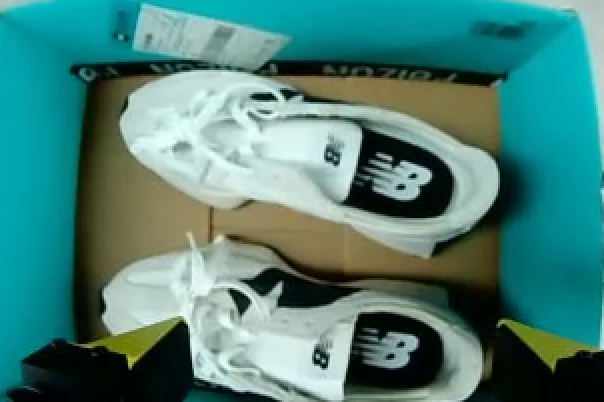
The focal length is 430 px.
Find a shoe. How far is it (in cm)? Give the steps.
Position in the image: (233, 137)
Edge pixels: (295, 208), (322, 101)
Size in the image = √((322 - 295)² + (208 - 101)²) = 110 px
True size ≈ 7.1 cm
Depth = focal length × true size / size in the image = 430 × 7.1 / 110 = 27.8 cm
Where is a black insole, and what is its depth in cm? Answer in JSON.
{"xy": [403, 181], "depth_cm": 29.1}
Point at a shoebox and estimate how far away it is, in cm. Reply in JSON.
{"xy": [65, 207], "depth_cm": 32.3}
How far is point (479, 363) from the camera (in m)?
0.225
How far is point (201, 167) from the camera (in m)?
0.280
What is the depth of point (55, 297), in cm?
29.7
